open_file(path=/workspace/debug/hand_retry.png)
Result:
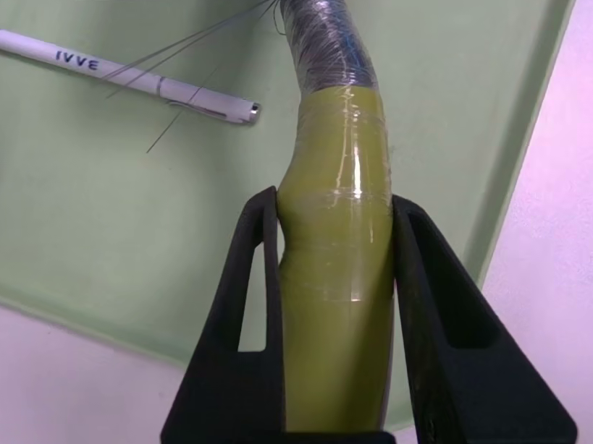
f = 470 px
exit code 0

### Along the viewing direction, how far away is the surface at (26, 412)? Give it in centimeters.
21.6 cm

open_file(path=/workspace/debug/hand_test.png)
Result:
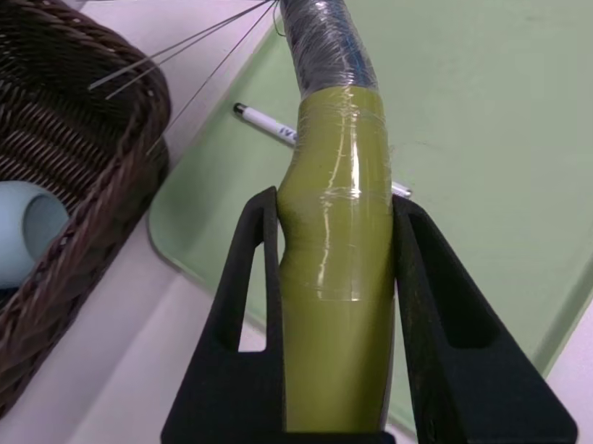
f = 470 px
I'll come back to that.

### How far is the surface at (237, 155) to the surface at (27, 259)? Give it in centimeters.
14.8 cm

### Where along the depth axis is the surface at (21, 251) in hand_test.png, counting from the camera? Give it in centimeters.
27.4 cm

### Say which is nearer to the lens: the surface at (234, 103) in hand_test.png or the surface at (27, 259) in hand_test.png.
The surface at (27, 259) in hand_test.png

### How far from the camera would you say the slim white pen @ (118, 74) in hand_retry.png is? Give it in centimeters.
21.6 cm

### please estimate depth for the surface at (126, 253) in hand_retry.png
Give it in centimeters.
21.7 cm

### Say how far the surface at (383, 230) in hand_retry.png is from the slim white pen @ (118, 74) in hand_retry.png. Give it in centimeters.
14.6 cm

